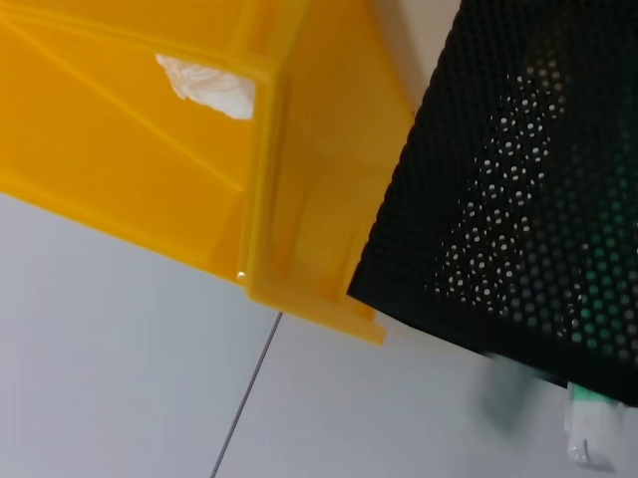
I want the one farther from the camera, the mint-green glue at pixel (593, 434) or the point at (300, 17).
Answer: The point at (300, 17)
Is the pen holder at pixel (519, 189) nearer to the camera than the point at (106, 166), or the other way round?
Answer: The pen holder at pixel (519, 189)
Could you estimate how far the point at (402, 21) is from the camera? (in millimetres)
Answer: 238 mm
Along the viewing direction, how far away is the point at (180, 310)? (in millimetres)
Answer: 478 mm
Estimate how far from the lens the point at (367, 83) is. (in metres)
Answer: 0.245 m
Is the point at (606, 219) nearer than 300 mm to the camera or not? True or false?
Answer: True
